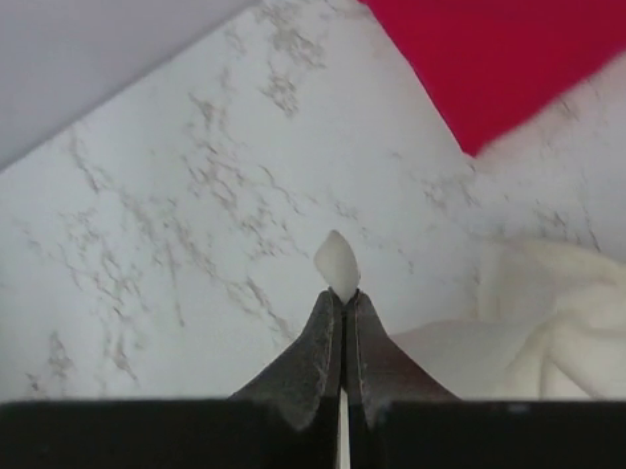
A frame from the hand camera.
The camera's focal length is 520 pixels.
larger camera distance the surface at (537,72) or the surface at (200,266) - the surface at (200,266)
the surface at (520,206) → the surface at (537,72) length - 3.4 in
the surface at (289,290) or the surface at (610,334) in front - the surface at (610,334)
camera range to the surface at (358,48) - 16.8 in
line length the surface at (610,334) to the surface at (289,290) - 8.8 in
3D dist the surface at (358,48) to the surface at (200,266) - 8.9 in
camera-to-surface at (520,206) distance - 13.1 in
